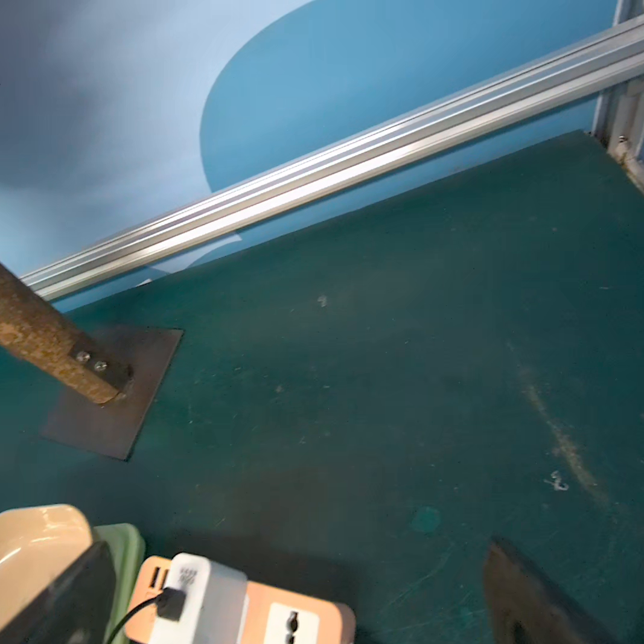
the white charger seen at (194, 640) position wrt fingertips = Left: 59 millimeters, then down: 154 millimeters, then forward: 71 millimeters
